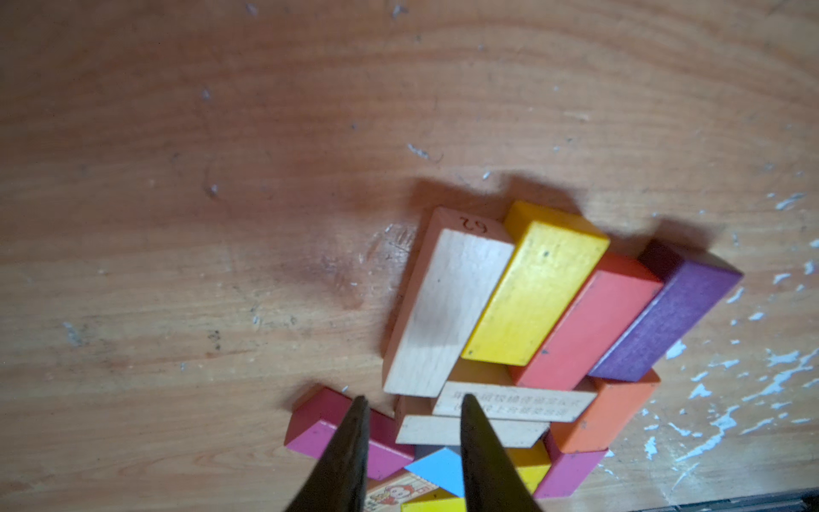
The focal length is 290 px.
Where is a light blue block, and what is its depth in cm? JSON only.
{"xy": [436, 464], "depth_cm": 15.7}
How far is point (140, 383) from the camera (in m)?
0.125
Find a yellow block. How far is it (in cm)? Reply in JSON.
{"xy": [561, 248], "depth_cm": 9.0}
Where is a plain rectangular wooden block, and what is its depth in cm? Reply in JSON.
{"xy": [467, 246], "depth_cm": 8.7}
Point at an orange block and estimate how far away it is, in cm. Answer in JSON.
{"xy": [621, 286], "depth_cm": 10.1}
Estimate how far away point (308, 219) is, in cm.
9.3
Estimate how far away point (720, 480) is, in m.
0.252
